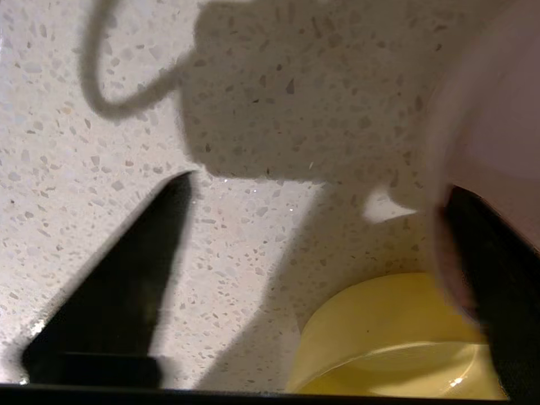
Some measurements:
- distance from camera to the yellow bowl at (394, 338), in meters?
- 0.13 m.
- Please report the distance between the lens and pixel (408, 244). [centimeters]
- 16 cm.
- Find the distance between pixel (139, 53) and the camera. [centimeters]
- 13 cm.
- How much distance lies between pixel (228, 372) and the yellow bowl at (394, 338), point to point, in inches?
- 5 in.
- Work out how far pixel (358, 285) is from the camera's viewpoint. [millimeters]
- 169 mm.
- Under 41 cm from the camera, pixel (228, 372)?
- Yes.
